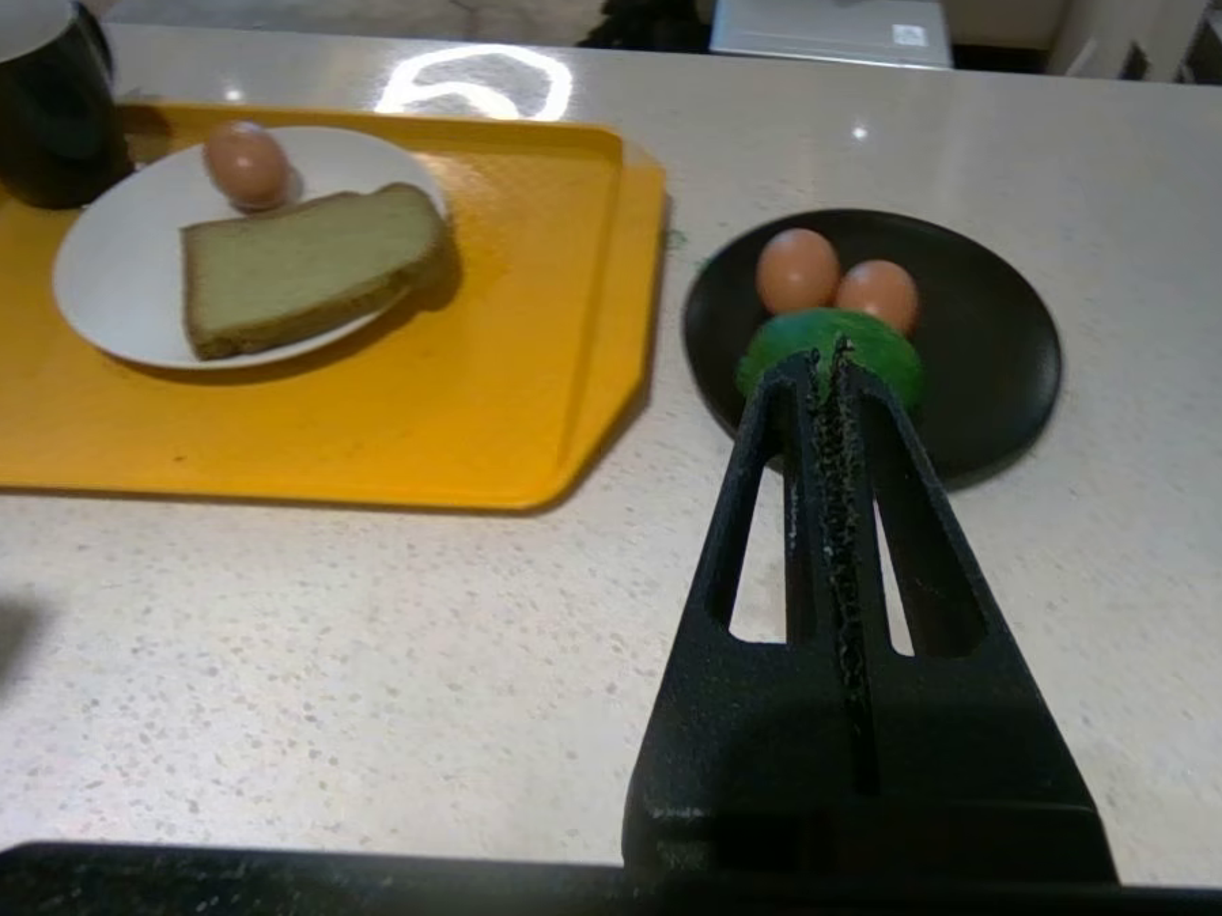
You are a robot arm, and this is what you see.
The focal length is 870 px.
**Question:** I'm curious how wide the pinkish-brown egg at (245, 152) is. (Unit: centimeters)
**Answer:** 5.3 cm.

